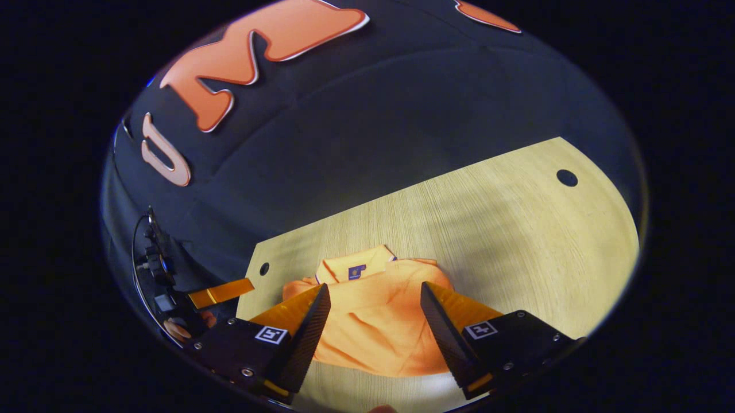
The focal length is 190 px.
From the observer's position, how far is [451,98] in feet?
0.69

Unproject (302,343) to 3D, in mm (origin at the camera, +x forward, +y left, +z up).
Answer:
(68, 34, -79)

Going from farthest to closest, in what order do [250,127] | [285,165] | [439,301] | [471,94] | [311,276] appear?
[311,276] → [285,165] → [250,127] → [471,94] → [439,301]

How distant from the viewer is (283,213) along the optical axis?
0.47 meters

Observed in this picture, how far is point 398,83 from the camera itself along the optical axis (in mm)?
195

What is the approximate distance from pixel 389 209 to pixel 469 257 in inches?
8.39

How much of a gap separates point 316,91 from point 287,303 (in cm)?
28.3

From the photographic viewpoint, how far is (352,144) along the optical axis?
0.974 ft

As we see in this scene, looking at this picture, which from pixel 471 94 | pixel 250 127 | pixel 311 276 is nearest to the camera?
pixel 471 94

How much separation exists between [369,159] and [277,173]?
19.2cm

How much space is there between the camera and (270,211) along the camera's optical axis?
46.7cm

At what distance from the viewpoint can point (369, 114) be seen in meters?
0.24

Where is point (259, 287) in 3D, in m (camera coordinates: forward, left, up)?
(0.464, 0.348, -0.276)

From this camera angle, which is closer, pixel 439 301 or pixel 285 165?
pixel 439 301

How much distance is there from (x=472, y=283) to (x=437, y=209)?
17.2 cm

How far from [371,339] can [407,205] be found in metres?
0.29

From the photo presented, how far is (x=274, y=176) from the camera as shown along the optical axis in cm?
35.1

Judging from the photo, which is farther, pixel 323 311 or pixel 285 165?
pixel 285 165

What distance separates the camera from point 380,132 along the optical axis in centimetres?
27.6

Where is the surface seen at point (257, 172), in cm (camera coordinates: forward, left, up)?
(33.3, 23.6, 9.4)

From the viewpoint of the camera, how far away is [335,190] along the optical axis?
0.41 meters

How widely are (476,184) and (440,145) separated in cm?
11.4
